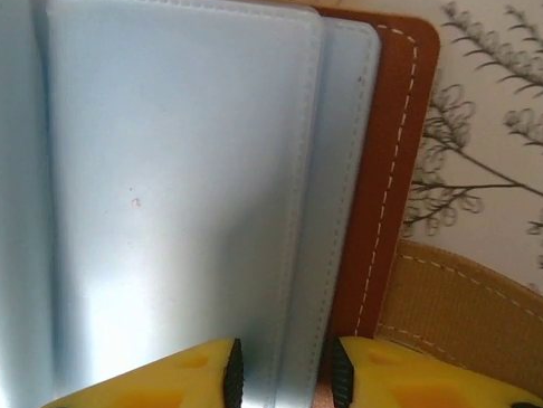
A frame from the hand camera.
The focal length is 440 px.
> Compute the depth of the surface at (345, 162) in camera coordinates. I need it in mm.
I'd estimate 79 millimeters.
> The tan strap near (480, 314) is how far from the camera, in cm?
Roughly 8.4 centimeters from the viewpoint.
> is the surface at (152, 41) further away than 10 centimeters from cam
nope
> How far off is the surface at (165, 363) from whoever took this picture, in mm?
Estimated at 78 millimeters.
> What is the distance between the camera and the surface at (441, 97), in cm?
The surface at (441, 97) sits about 7.8 centimeters away.
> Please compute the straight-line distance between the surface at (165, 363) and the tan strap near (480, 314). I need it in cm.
Estimated: 6.0 centimeters.
